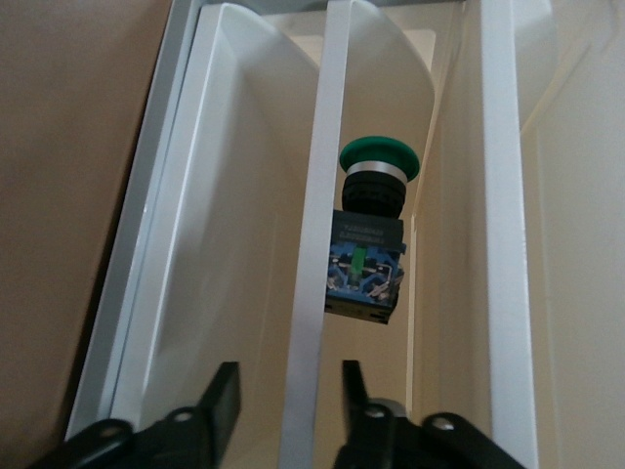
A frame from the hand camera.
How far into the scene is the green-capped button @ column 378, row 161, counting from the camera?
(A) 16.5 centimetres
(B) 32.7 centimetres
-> A
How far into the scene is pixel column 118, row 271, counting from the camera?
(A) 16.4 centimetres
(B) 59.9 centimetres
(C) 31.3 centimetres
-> A
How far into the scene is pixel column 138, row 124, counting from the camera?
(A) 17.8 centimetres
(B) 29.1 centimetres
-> A
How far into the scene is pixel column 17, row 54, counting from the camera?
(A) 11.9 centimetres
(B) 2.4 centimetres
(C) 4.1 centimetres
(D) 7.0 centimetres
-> A
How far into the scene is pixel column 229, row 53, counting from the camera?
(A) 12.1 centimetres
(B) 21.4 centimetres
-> B
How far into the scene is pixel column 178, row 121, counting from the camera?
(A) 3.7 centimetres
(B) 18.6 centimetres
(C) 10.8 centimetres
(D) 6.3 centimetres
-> B
